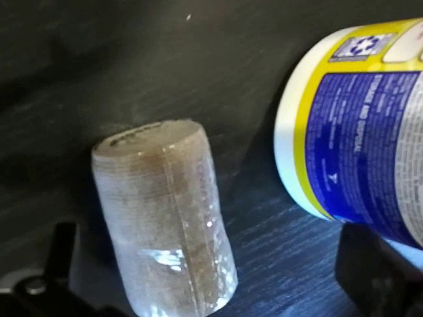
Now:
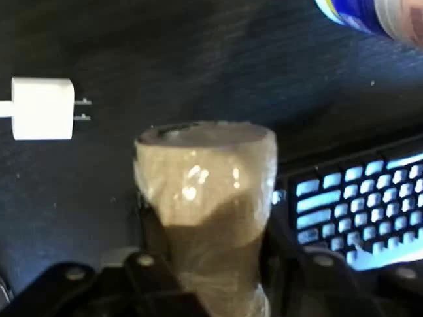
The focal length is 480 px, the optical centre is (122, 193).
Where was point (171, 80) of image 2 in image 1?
out of view
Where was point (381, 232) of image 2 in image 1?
out of view
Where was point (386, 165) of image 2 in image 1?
out of view
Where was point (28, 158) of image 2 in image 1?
out of view
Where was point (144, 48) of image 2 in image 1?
hidden
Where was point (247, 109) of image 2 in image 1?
out of view
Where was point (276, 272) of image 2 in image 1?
on the gripper
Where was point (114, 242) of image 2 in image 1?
out of view
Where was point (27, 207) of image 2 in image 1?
out of view
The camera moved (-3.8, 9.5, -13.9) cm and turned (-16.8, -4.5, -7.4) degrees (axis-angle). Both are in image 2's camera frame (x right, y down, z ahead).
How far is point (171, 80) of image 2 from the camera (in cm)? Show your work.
In image 1: out of view, so can't triangulate
Estimated depth ≈ 38.8 cm
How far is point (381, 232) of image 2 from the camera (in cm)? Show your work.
In image 1: out of view, so can't triangulate
Estimated depth ≈ 50.0 cm
